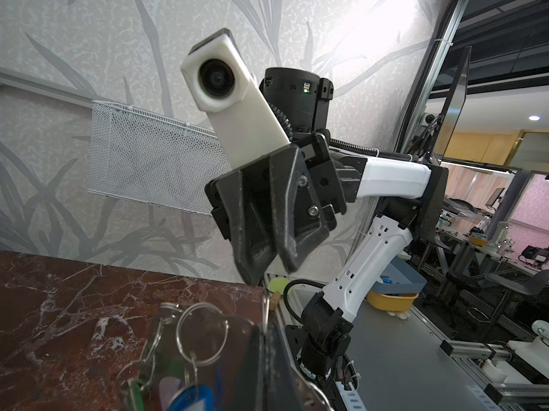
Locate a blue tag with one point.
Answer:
[193, 398]

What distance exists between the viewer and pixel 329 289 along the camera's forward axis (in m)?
0.451

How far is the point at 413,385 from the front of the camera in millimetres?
539

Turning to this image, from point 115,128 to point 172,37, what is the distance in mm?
242

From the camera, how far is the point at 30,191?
1.798 ft

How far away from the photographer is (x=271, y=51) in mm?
589

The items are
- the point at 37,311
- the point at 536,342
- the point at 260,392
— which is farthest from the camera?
the point at 536,342

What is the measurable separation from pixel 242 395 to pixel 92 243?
2.451 feet

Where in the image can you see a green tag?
(134,391)

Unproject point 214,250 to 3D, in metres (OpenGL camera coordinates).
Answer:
(-0.187, -0.132, -0.711)

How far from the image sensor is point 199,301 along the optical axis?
0.575m

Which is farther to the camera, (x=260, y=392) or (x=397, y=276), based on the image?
(x=397, y=276)

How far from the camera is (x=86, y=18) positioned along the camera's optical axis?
1.580ft

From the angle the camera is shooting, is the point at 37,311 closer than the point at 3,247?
Yes

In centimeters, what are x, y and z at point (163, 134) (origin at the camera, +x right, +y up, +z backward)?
(-27.6, 16.5, -56.2)

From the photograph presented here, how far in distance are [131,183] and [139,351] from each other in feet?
1.173

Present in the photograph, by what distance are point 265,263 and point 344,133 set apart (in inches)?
25.24

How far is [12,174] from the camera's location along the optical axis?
20.79 inches

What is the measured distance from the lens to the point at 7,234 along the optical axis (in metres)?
0.561
